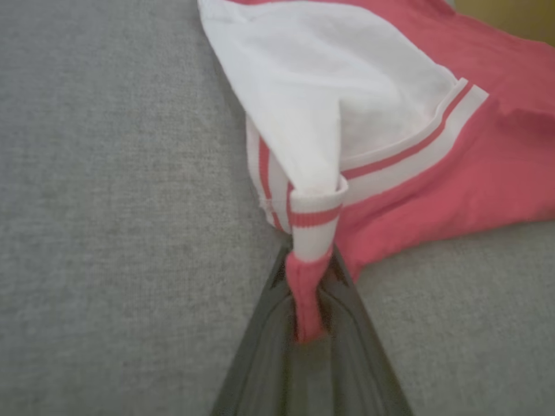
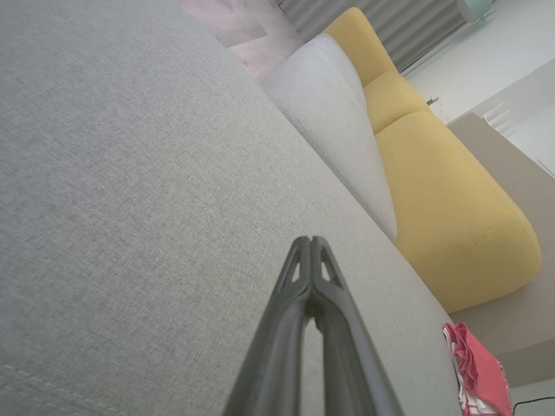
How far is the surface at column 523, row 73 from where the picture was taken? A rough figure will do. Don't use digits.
One hundred fifty-four centimetres.
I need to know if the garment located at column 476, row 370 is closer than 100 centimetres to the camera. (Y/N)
Y.
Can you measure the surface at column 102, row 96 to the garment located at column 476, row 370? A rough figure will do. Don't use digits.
Sixty-eight centimetres.
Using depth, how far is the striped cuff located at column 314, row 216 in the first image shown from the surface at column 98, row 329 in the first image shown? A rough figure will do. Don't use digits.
Seven centimetres.
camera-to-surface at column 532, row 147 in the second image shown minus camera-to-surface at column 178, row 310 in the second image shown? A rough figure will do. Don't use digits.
One hundred thirty centimetres.
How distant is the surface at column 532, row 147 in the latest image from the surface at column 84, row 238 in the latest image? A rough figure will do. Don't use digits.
Two hundred thirteen centimetres.
